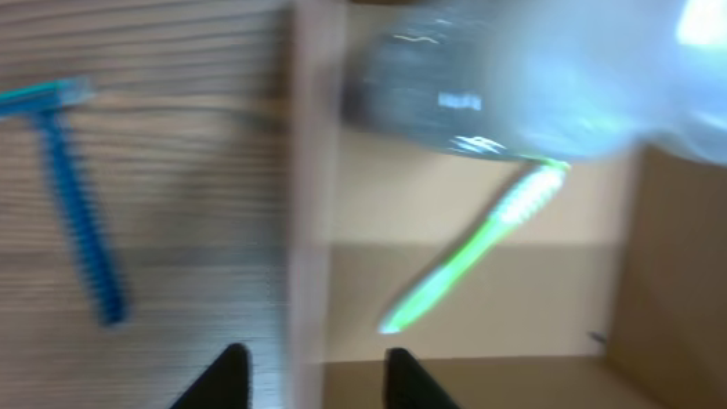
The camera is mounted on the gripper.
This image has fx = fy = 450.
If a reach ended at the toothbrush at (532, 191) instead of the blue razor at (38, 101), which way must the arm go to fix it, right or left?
Left.
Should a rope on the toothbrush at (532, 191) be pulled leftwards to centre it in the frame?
Yes.
